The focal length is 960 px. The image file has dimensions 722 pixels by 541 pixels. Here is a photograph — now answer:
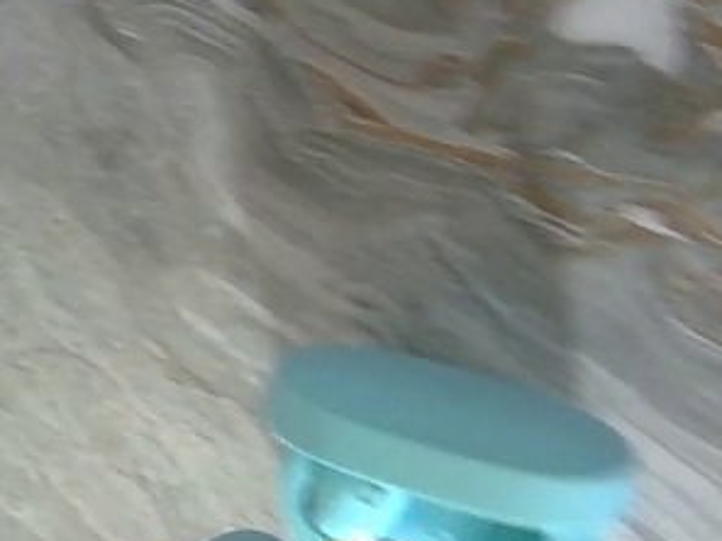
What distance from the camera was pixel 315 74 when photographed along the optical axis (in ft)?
0.619

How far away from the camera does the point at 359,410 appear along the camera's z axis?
145mm

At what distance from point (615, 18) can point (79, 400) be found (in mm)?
138

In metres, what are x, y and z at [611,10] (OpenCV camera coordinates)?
(0.044, -0.046, 0.174)

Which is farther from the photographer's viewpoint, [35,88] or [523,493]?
[35,88]

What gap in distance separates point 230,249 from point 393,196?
37mm

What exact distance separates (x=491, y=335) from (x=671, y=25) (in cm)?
6.4

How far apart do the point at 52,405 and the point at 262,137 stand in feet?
0.266

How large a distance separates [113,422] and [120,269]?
3.6 centimetres

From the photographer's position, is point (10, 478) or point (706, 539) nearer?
point (706, 539)

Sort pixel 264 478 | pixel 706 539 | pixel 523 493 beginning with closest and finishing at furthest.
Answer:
1. pixel 523 493
2. pixel 706 539
3. pixel 264 478

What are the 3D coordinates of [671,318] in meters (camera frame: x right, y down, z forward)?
(0.055, 0.008, 0.180)

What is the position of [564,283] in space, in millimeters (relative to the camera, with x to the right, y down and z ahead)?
(37, 2, 184)

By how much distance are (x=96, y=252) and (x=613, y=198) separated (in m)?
0.108

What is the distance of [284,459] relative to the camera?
185 mm

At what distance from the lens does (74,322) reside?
21.1 cm

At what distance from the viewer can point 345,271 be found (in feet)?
0.635

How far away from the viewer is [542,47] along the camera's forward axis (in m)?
0.178

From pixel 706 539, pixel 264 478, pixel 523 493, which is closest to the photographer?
pixel 523 493

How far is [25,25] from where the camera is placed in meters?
0.202

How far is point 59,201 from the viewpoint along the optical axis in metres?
0.207

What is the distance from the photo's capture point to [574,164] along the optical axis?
18.0 cm

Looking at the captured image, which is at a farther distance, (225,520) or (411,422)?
(225,520)
